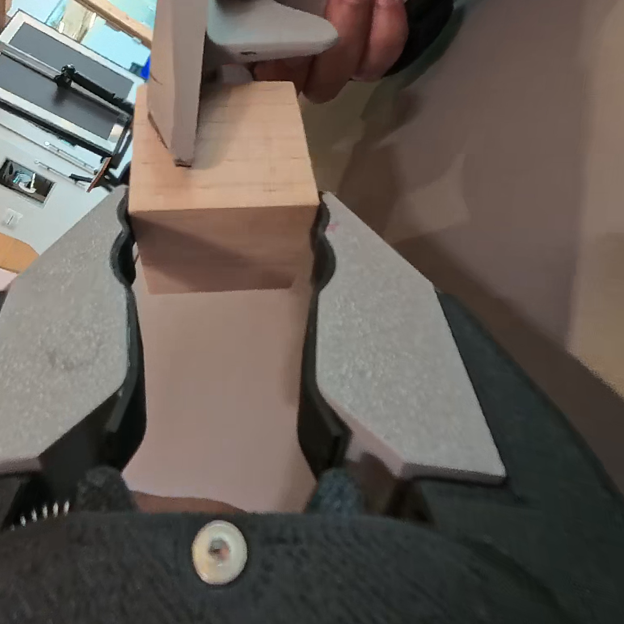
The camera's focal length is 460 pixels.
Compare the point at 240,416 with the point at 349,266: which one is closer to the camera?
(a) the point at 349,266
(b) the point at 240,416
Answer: a
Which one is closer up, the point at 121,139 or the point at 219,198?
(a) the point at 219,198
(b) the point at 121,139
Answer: a
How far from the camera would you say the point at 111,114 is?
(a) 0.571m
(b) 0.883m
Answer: b
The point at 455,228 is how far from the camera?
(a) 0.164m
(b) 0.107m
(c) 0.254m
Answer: a
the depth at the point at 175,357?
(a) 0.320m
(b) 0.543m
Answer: a
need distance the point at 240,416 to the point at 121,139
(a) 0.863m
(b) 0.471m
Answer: a
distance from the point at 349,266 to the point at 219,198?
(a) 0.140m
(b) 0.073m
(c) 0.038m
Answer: c
